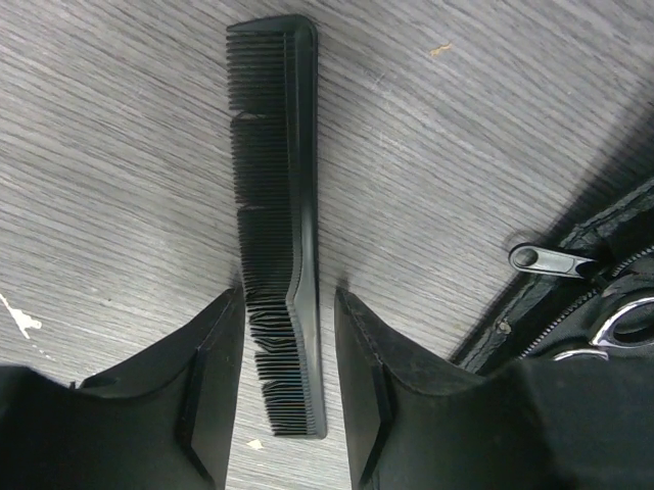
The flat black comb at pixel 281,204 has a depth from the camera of 12.7 cm.
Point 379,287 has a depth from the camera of 15.2 cm.
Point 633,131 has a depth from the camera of 12.6 cm.
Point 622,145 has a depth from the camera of 12.9 cm.
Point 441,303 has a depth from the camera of 15.9 cm.
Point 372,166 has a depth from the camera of 12.4 cm.
